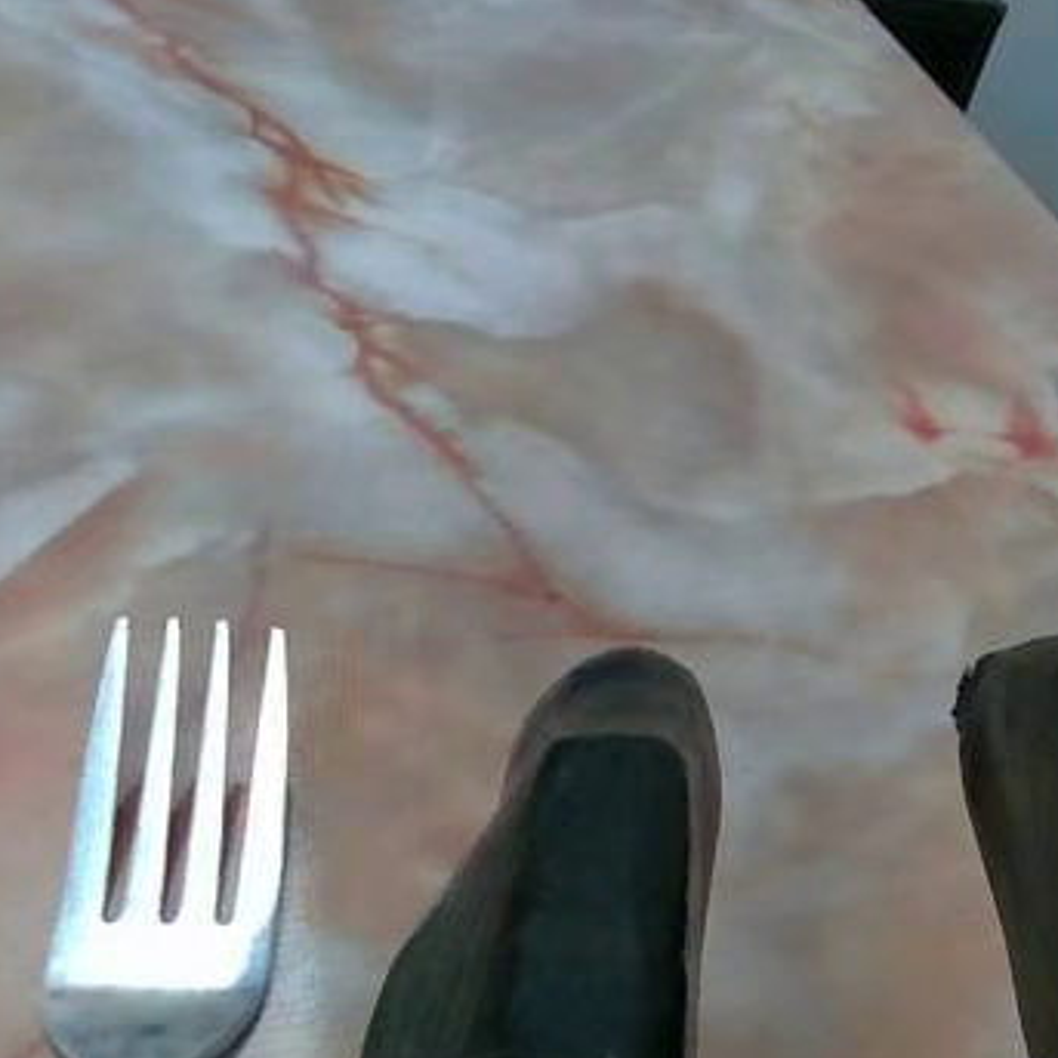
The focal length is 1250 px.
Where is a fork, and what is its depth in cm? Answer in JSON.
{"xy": [152, 960], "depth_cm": 13.8}
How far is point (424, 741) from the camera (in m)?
0.17
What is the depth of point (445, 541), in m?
0.20
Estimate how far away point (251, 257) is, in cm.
24.0
